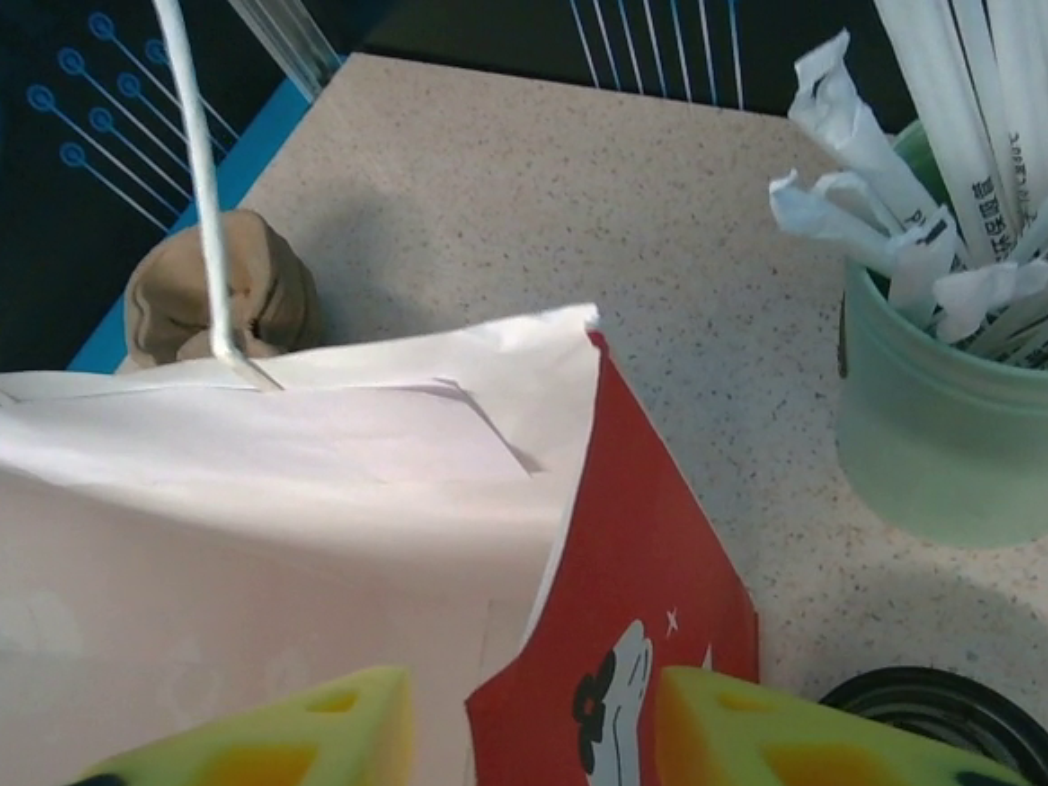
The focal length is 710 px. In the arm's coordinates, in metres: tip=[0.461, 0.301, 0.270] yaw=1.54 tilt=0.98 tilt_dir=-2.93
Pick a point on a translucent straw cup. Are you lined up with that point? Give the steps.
Translucent straw cup: pixel (951, 432)
Spot straight below the gripper: (532, 700)
Gap right in the image ≈ 0.092 m
Gap up in the image ≈ 0.090 m
Image right, in the arm's axes = (cos(yaw), sin(yaw)) = (cos(1.54), sin(1.54)) = (0.031, 1.000)
Image up, in the arm's axes = (-sin(yaw), cos(yaw)) = (-1.000, 0.031)
Move = gap right × image right + gap up × image up = 0.092 × (0.031, 1.000) + 0.090 × (-1.000, 0.031) = (-0.087, 0.095) m
Target = tip + move = (0.461, 0.301) + (-0.087, 0.095) = (0.374, 0.396) m
Length of the move = √((-0.087)² + 0.095²) = 0.129 m
Lined up (within 0.02 m)? 0.129 ≥ 0.02, so no
